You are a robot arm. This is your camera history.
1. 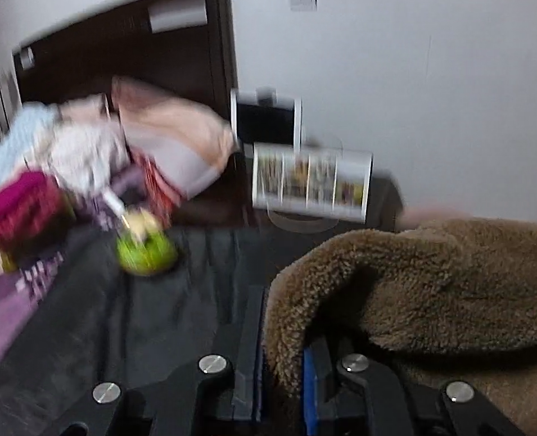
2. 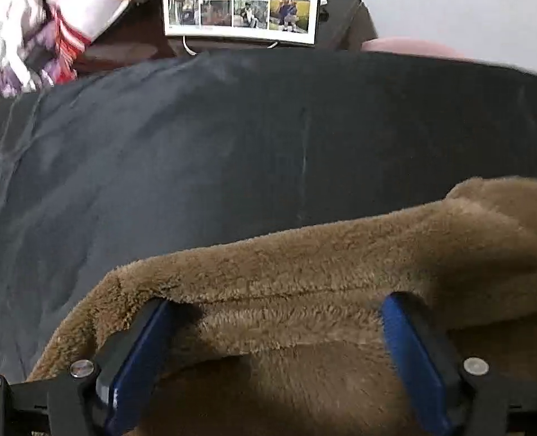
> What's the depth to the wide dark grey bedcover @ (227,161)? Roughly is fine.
Roughly 17 centimetres.
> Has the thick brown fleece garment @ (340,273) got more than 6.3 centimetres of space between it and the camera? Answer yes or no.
yes
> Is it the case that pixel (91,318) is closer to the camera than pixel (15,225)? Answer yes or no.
yes
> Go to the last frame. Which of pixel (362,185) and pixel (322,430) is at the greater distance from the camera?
My answer is pixel (362,185).
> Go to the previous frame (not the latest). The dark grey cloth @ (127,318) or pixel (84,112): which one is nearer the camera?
The dark grey cloth @ (127,318) is closest.
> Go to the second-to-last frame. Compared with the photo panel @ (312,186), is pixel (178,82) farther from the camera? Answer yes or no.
yes
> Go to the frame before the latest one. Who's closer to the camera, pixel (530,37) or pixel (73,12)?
Pixel (530,37) is nearer the lens.
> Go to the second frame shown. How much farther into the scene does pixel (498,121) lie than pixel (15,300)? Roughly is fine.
I'd say 4 centimetres.
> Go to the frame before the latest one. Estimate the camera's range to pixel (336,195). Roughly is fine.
Roughly 80 centimetres.
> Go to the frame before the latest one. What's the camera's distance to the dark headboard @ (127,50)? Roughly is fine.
About 120 centimetres.
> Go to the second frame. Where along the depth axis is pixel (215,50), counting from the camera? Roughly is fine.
About 55 centimetres.
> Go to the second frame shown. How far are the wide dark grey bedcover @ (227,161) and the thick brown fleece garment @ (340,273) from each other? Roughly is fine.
~9 centimetres
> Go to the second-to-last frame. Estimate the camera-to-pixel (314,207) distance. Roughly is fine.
It's 82 centimetres away.
